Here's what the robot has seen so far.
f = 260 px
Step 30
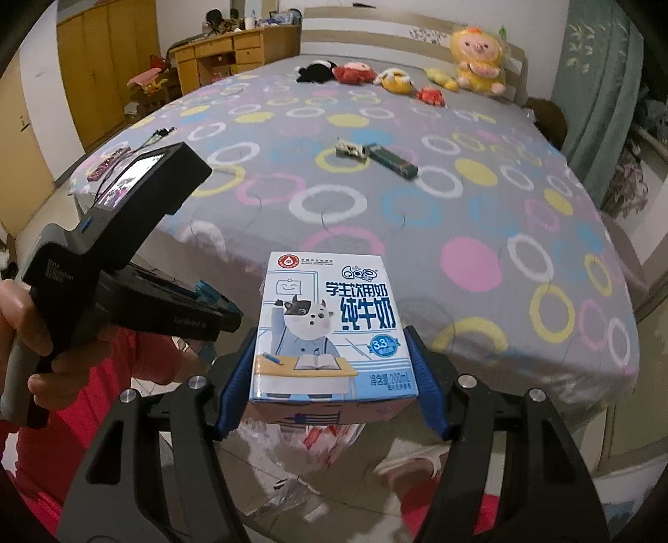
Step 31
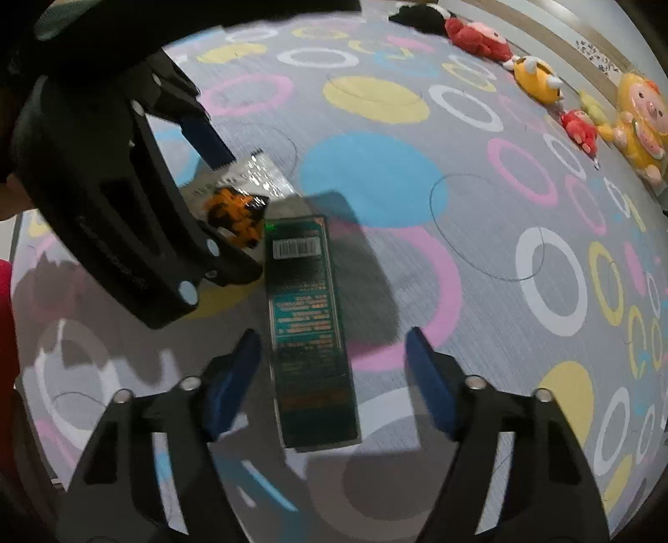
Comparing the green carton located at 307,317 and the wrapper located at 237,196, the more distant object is the wrapper.
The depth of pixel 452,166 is 193 millimetres.
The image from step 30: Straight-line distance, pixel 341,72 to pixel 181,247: 1017 millimetres.
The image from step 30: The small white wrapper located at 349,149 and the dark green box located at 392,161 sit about 89 millimetres from each other.
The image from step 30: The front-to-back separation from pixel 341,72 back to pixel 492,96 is 275 millimetres.
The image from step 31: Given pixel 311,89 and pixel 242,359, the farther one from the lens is pixel 311,89.
